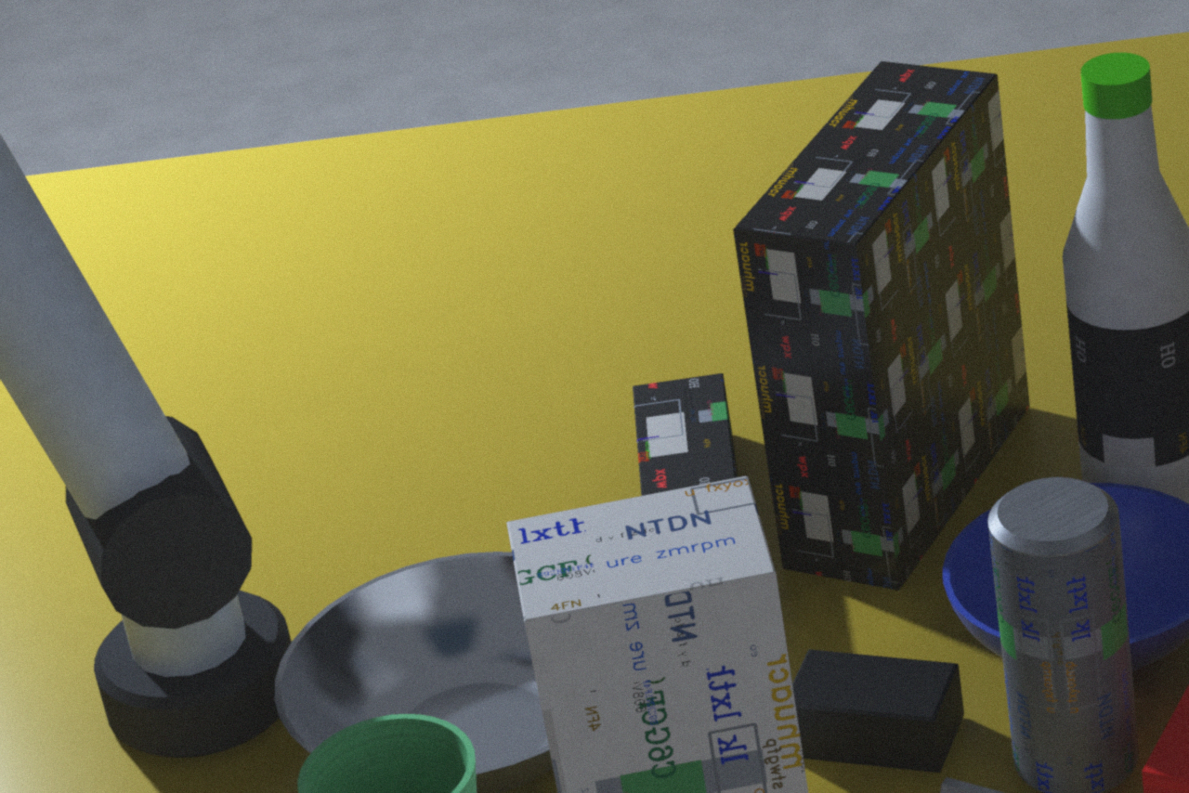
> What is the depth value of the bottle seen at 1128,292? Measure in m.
1.56 m
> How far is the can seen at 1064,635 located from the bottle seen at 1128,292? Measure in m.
0.20 m
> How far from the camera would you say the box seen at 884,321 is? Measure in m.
1.56 m
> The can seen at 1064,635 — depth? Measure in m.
1.43 m
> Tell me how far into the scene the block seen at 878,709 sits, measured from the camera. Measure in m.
1.50 m
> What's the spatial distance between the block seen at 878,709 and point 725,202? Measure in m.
0.51 m
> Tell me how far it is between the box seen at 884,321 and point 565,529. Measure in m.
0.23 m
